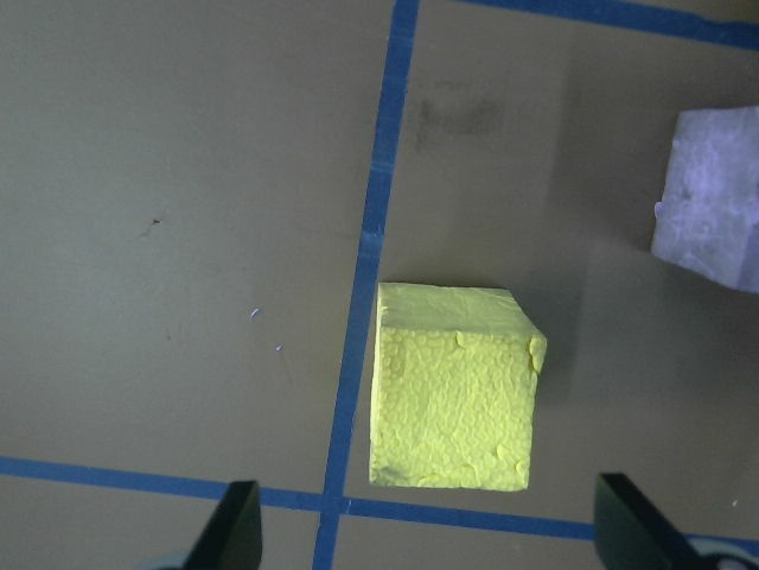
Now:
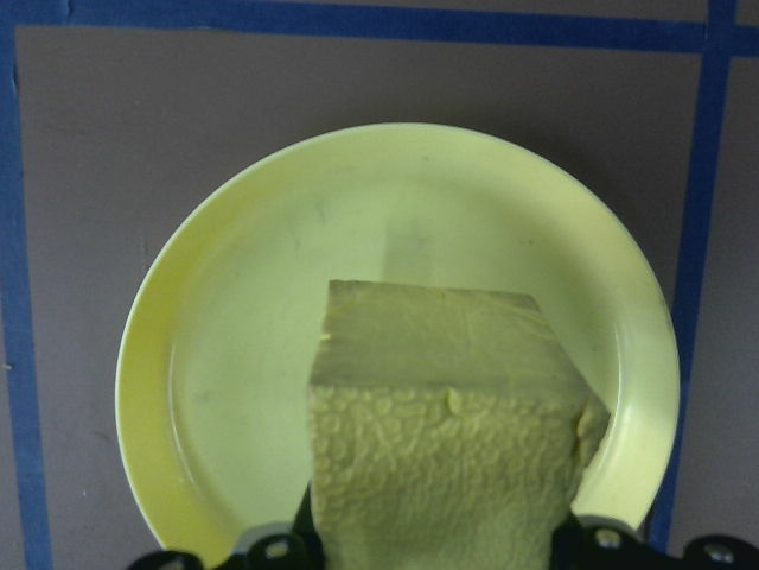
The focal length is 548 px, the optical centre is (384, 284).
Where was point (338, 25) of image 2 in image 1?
out of view
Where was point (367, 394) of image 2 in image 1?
moved
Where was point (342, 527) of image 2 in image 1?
moved
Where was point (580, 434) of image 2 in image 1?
moved
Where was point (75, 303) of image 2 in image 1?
out of view
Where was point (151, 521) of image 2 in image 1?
out of view
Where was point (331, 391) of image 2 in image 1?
moved
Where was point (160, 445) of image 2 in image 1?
out of view
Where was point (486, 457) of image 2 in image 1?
moved
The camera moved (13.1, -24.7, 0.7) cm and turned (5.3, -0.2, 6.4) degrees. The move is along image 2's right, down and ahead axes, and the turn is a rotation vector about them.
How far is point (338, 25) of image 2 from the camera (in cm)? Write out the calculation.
In image 1: out of view, so can't triangulate
Estimated depth ≈ 17.8 cm
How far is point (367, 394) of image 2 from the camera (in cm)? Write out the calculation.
In image 1: it moved, so can't triangulate
Estimated depth ≈ 10.9 cm
